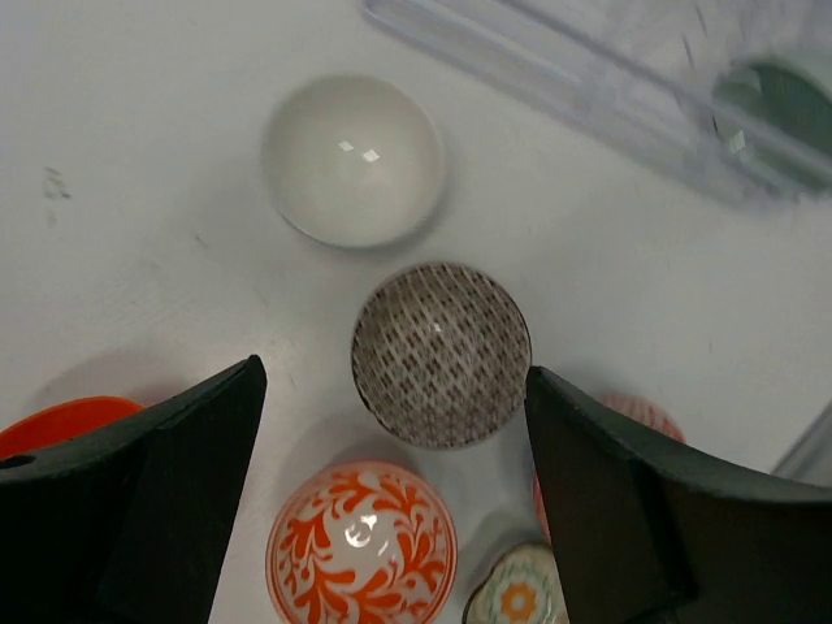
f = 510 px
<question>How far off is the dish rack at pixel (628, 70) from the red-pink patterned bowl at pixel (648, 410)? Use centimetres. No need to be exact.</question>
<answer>29cm</answer>
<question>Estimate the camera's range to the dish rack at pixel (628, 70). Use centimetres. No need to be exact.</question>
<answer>44cm</answer>
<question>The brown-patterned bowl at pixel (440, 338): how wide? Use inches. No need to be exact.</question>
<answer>4in</answer>
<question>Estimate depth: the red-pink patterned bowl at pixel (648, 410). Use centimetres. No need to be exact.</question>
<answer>35cm</answer>
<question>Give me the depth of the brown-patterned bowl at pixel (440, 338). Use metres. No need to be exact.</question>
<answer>0.35m</answer>
